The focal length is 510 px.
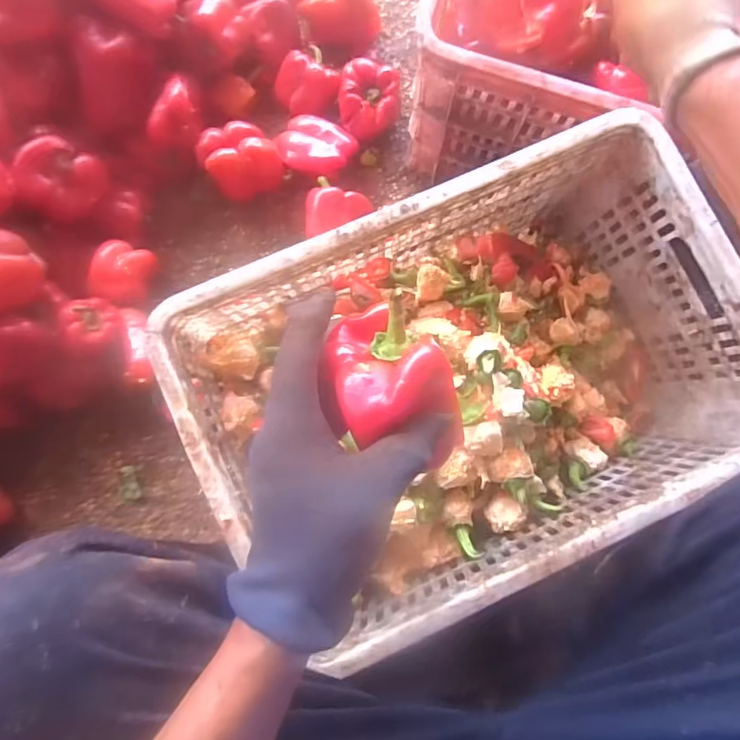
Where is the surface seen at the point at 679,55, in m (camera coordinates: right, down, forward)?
(0.188, -0.191, 0.292)

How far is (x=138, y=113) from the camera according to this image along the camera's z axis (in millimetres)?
670

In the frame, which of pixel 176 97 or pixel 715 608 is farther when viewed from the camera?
pixel 176 97

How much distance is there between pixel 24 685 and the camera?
304 mm

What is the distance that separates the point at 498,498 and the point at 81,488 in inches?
22.90

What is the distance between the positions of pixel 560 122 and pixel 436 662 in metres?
0.685

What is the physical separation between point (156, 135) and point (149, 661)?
1.983ft

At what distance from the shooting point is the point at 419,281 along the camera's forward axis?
0.535 meters

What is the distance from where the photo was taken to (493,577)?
17.68 inches

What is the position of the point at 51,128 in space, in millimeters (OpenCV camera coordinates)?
(-391, -300, 635)

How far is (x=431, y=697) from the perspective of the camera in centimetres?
69.9

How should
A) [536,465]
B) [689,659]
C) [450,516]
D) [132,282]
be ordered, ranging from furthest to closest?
[132,282], [536,465], [450,516], [689,659]

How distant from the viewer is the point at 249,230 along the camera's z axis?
2.462 ft

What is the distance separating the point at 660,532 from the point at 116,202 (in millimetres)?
736

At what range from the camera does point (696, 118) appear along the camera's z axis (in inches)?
11.54

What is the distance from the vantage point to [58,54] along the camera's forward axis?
0.625 m

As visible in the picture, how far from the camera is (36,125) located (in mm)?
628

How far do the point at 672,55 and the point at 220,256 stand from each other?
609 millimetres

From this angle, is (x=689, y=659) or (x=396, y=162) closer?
(x=689, y=659)

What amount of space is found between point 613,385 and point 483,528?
253mm

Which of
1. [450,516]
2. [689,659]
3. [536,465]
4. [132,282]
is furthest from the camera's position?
[132,282]

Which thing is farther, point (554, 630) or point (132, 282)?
point (132, 282)

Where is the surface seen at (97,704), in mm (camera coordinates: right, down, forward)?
(-158, 194, 320)
